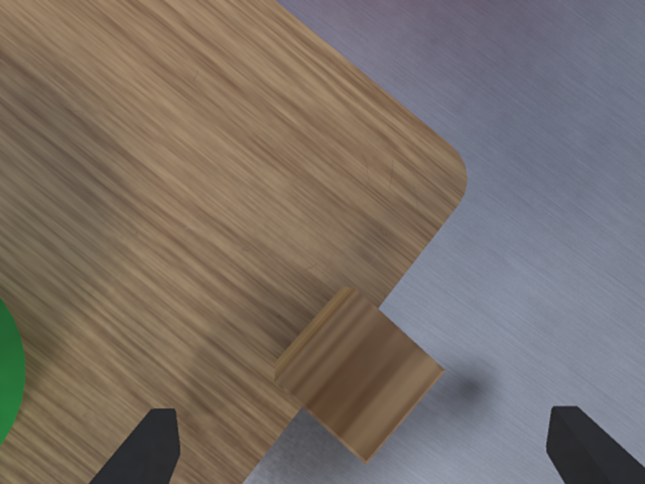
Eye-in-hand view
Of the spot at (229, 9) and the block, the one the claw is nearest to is the block.
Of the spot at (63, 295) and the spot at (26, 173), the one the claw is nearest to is the spot at (63, 295).
